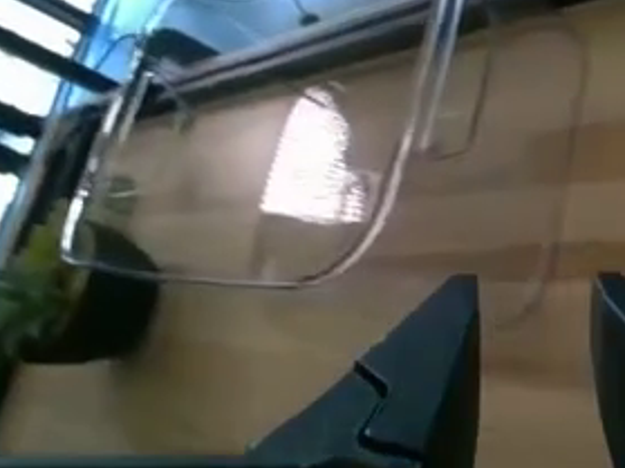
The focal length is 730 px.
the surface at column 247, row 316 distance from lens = 463 mm
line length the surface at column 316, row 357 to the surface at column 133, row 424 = 177 mm
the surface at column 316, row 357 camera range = 400 mm
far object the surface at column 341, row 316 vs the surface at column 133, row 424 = The surface at column 133, row 424
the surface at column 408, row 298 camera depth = 361 mm
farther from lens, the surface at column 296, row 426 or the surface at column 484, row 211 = The surface at column 484, row 211
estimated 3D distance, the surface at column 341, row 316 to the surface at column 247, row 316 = 85 mm
